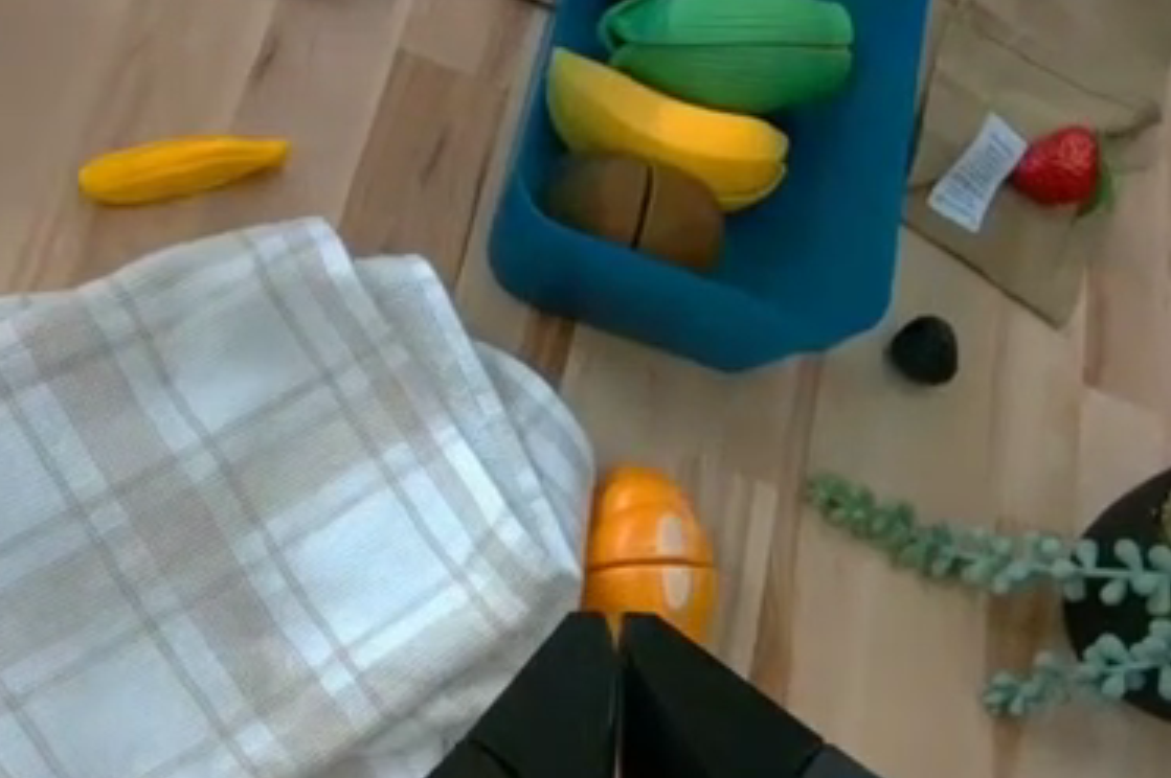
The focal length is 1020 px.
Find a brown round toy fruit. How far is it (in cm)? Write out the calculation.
Pixel: (626, 199)
Edges: (556, 174), (719, 232)
Size in pixels = √((719 - 556)² + (232 - 174)²) = 173 px
Physical size ≈ 5.6 cm
Distance from the camera = focal length · physical size / size in pixels = 1020 · 5.6 / 173 = 33.0 cm
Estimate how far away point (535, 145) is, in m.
0.356
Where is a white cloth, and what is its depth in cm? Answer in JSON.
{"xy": [86, 588], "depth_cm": 27.0}
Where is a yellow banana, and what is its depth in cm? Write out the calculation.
Pixel: (158, 170)
Edges: (80, 187), (286, 146)
Size in pixels = √((286 - 80)² + (187 - 146)²) = 210 px
Physical size ≈ 6.4 cm
Distance from the camera = focal length · physical size / size in pixels = 1020 · 6.4 / 210 = 31.1 cm
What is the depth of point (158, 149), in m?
0.315
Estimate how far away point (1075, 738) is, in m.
0.382
